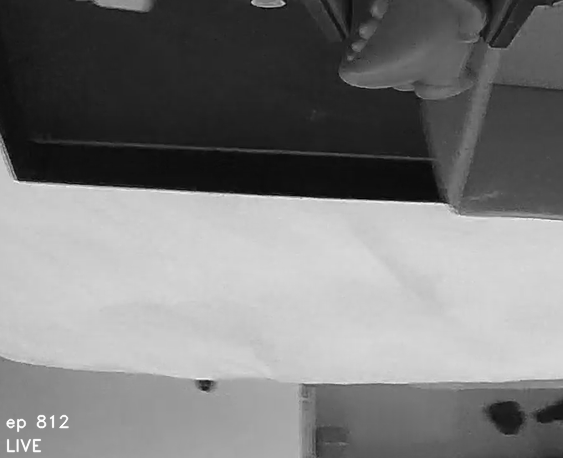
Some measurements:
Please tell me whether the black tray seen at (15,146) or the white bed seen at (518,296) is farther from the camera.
I think the white bed.
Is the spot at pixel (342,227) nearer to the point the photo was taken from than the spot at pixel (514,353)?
Yep.
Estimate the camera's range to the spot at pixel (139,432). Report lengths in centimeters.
Approximately 156.4 cm.
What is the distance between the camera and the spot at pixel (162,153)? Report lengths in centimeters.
Looks like 38.3 cm.
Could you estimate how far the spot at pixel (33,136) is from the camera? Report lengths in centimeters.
Looks like 38.2 cm.
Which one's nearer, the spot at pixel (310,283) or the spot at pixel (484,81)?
The spot at pixel (484,81) sits closer.
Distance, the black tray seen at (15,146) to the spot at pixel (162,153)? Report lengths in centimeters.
Around 9.6 cm, point to point.
